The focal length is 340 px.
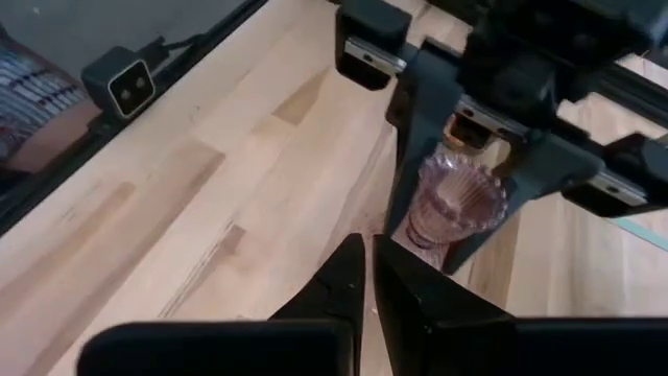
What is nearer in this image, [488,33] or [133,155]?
[488,33]

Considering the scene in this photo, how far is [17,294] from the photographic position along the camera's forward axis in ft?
0.79

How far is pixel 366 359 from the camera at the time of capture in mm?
278

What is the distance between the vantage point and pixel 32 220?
26.3 centimetres

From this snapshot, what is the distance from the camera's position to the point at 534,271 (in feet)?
1.18

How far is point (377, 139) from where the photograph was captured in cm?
39.1

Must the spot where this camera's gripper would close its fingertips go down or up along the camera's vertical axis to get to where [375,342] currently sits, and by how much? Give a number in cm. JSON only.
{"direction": "down", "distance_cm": 10.9}

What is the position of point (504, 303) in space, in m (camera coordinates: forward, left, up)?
(0.334, -0.161, -0.111)

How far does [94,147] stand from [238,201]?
135 mm

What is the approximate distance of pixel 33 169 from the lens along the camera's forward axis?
0.28 m

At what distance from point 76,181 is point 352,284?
31.4cm

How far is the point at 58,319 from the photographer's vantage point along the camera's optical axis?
0.785 ft

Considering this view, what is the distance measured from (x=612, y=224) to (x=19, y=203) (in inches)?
24.21

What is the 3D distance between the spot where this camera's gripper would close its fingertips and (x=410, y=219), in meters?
0.05

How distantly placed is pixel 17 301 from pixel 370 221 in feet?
0.92

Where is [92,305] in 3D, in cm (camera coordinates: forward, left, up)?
(24.8, 18.4, -8.5)

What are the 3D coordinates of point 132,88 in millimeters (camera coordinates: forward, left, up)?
(300, 187, 91)

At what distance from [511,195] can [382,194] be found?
0.20 m

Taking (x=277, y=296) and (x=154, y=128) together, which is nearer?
(x=277, y=296)

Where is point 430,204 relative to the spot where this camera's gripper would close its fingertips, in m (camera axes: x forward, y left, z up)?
(0.042, -0.029, 0.013)

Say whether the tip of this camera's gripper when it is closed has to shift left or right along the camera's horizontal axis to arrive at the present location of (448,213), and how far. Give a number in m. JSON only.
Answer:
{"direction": "right", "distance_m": 0.036}

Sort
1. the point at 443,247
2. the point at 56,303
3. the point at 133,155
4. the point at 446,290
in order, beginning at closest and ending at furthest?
the point at 446,290
the point at 443,247
the point at 56,303
the point at 133,155

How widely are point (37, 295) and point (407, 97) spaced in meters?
0.29

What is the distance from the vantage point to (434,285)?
7.1 cm

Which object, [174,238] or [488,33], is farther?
[174,238]

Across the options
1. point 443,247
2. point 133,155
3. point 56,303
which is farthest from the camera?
point 133,155

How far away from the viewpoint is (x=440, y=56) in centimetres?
16.5
